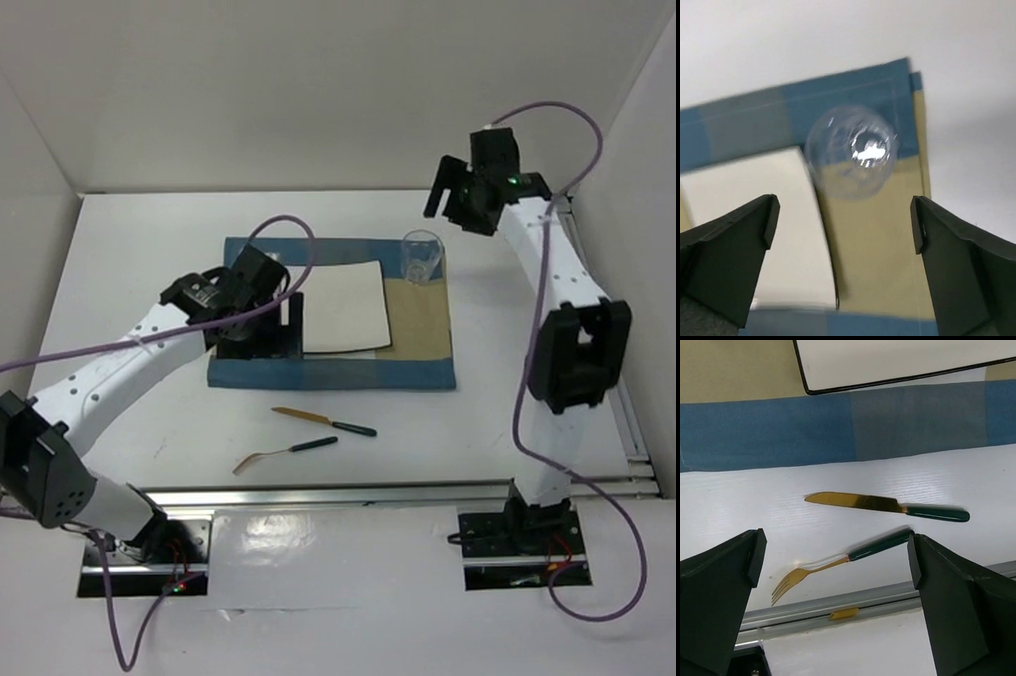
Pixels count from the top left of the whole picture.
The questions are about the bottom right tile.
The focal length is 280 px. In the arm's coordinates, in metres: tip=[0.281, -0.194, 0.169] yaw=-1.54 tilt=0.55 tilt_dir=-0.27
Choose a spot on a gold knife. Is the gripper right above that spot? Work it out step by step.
Gold knife: at (886, 506)
Spot straight below the gripper: (814, 469)
Offset right in the picture ≈ 0.079 m
Offset up in the picture ≈ -0.045 m
Picture right, in the arm's axes = (cos(yaw), sin(yaw)) = (cos(-1.54), sin(-1.54)) = (0.031, -1.000)
Picture up, in the arm's axes = (-sin(yaw), cos(yaw)) = (1.000, 0.031)
Move = offset right × picture right + offset up × picture up = 0.079 × (0.031, -1.000) + (-0.045) × (1.000, 0.031) = (-0.043, -0.080) m
Target = tip + move = (0.281, -0.194) + (-0.043, -0.080) = (0.238, -0.274) m
Distance to move = √((-0.043)² + (-0.080)²) = 0.091 m
Lined up (within 0.02 m)? 0.091 ≥ 0.02, so no
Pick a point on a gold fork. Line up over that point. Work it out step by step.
Gold fork: at (840, 563)
Spot straight below the gripper: (814, 469)
Offset right in the picture ≈ 0.027 m
Offset up in the picture ≈ -0.114 m
Picture right, in the arm's axes = (cos(yaw), sin(yaw)) = (cos(-1.54), sin(-1.54)) = (0.031, -1.000)
Picture up, in the arm's axes = (-sin(yaw), cos(yaw)) = (1.000, 0.031)
Move = offset right × picture right + offset up × picture up = 0.027 × (0.031, -1.000) + (-0.114) × (1.000, 0.031) = (-0.113, -0.031) m
Target = tip + move = (0.281, -0.194) + (-0.113, -0.031) = (0.168, -0.225) m
Distance to move = √((-0.113)² + (-0.031)²) = 0.117 m
Lined up to begin with (within 0.02 m)? 0.117 ≥ 0.02, so no
